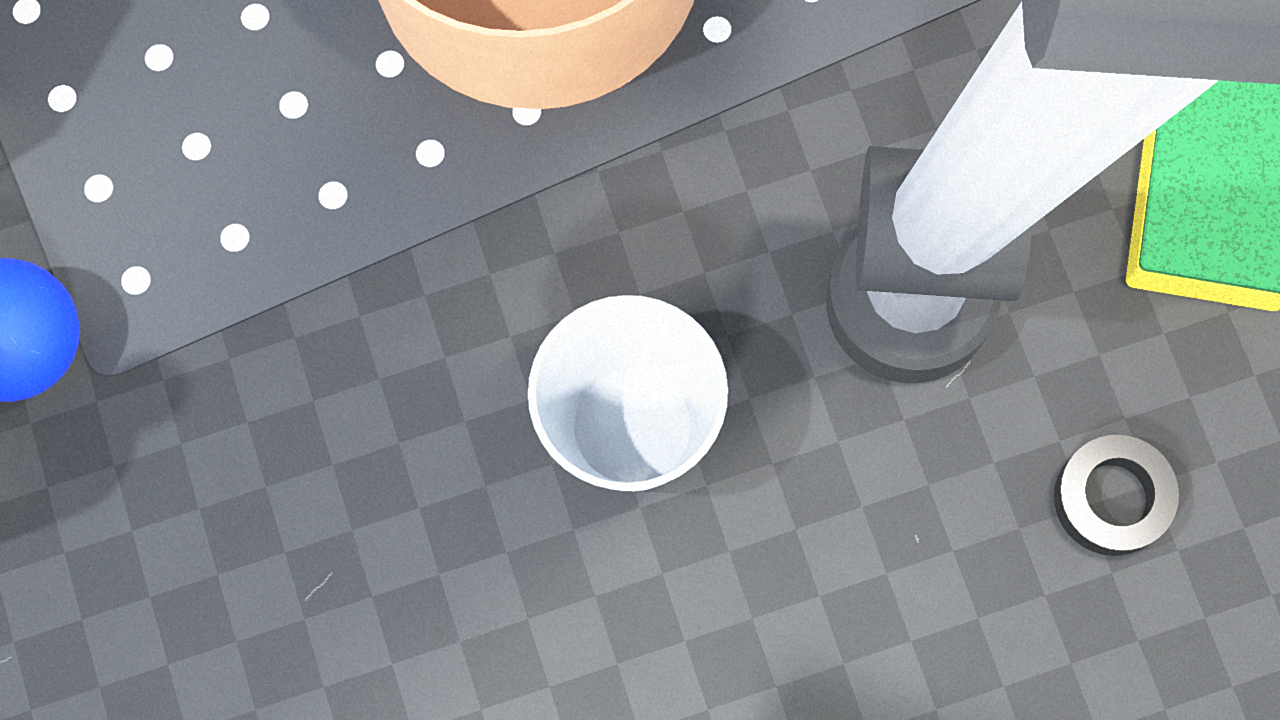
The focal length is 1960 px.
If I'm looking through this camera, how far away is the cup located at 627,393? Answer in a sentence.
The cup located at 627,393 sits 0.927 m from the camera.
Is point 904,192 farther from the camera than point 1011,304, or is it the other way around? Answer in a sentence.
Looking at point 904,192 and point 1011,304, the one further back is point 1011,304.
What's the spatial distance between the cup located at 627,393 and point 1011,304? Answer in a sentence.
A straight line from the cup located at 627,393 to point 1011,304 would be 0.189 m long.
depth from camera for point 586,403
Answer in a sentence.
The depth at point 586,403 is 0.927 m.
